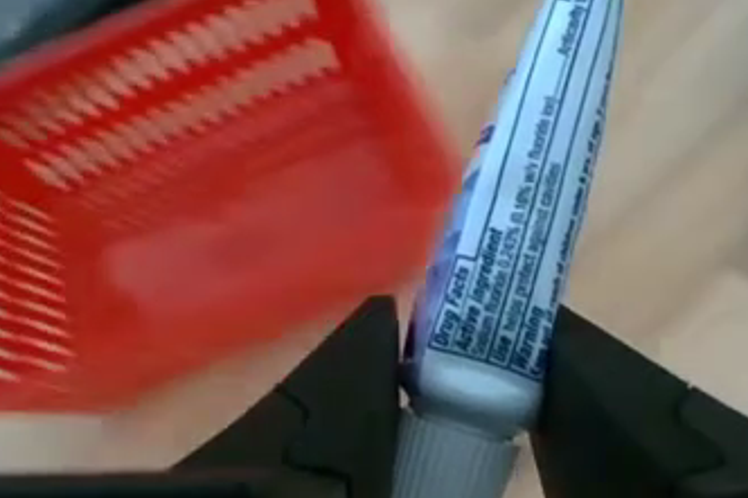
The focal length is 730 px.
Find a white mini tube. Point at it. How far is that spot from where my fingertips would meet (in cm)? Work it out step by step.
Where the fingertips would meet: pixel (463, 336), depth ≈ 11.0 cm
White mini tube: pixel (483, 323), depth ≈ 8.8 cm
Forward = object depth − fingertip depth = 8.8 − 11.0 = -2.2 cm
Right of the fingertips ≈ 0.0 cm
Down from the fingertips ≈ -0.5 cm
Total distance = √(forward² + right² + down²) = √((-2.2)² + 0.0² + (-0.5)²) = 2.3 cm
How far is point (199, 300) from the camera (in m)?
0.247
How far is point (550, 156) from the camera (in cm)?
9.3
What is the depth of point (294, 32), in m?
0.246
